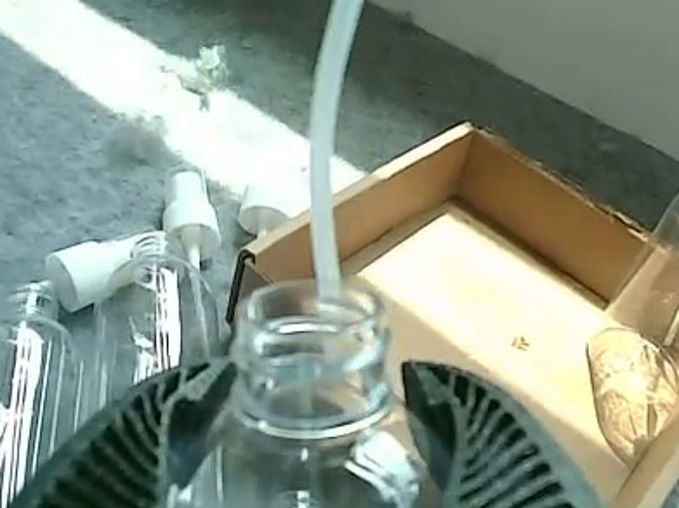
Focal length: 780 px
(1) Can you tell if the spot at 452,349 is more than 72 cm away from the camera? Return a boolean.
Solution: False
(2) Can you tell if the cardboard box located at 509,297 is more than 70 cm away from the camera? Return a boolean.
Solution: False
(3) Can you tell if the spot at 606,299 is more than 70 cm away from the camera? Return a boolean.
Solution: False
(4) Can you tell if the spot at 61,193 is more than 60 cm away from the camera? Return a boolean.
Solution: False
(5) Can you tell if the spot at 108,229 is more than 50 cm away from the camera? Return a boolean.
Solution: False
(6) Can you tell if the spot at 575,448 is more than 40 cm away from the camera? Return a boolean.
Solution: False
